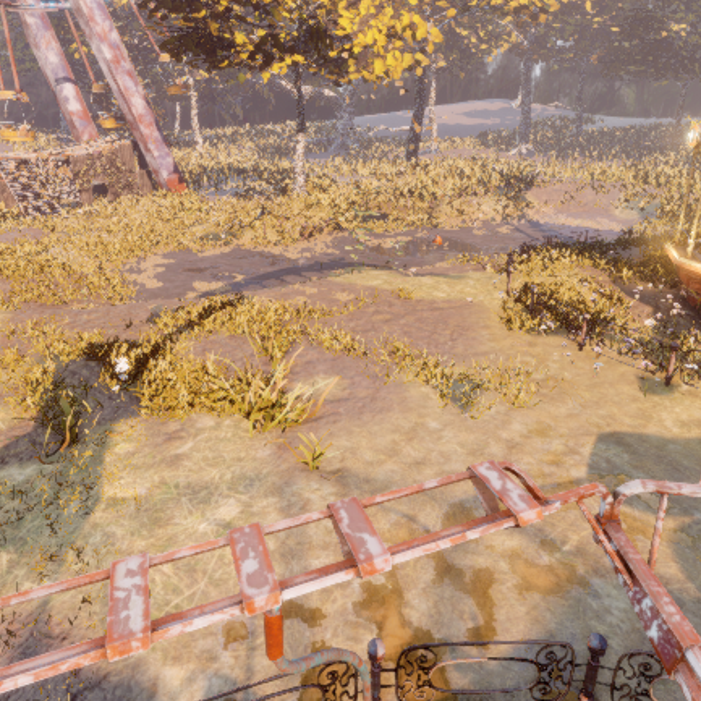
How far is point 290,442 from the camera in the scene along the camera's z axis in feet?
29.8

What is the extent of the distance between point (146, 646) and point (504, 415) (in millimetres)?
9278

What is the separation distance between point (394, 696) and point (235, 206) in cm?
2708

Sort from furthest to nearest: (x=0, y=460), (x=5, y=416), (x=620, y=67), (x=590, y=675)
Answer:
(x=620, y=67) > (x=5, y=416) > (x=0, y=460) > (x=590, y=675)

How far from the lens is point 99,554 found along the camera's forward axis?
6814mm

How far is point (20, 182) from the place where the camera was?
87.4 feet

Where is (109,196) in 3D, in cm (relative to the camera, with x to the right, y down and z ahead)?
(-1513, -976, 3158)

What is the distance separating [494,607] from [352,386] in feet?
17.2

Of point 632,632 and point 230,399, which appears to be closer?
point 632,632

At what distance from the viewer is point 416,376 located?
442 inches

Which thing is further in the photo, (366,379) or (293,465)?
(366,379)

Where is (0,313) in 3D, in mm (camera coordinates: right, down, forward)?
(-9326, -1070, 13828)

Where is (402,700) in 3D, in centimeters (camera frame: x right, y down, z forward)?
(51, 336, 552)

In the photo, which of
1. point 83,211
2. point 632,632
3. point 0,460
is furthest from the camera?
point 83,211

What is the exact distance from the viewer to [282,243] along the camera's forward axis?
2434 cm

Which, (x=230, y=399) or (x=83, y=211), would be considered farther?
(x=83, y=211)

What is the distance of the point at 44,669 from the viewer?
3.93ft

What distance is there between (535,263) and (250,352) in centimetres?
1051

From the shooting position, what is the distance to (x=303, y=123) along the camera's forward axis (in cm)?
2727

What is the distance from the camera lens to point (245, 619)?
20.5 feet

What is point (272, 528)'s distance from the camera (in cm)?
157

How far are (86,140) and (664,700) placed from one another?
132 feet

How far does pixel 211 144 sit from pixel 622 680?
253ft
